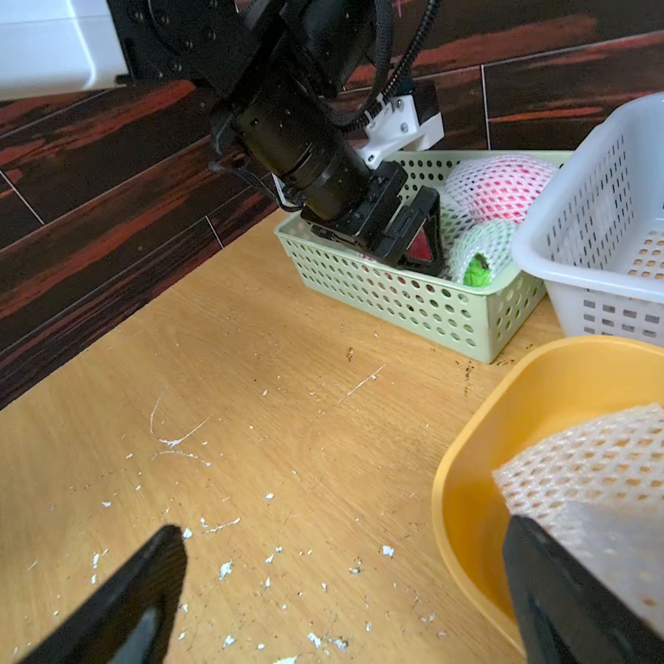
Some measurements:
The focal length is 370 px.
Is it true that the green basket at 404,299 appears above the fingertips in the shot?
Yes.
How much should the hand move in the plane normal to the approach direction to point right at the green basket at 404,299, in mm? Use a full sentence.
The in-plane displacement from the gripper axis to the green basket at 404,299 amounts to 59 millimetres to the right and 43 millimetres down.
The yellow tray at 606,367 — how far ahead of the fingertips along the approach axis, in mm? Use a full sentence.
The fingertips would come level with the yellow tray at 606,367 after a forward move of 130 millimetres.
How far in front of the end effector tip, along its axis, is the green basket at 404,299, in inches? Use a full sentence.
In the pointing direction, the distance still to close between the jaws and the green basket at 404,299 is 10.1 inches.
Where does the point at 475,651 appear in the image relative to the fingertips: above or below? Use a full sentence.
In the image, the point at 475,651 is below the fingertips.
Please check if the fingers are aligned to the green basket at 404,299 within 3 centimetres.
no
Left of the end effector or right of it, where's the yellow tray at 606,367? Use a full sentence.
In the photo, the yellow tray at 606,367 is found to the right of the gripper.
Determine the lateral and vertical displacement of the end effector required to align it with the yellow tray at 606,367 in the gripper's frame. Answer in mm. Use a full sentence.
To center the yellow tray at 606,367 on the tool axis, the gripper moves 161 millimetres to the right and 32 millimetres down.
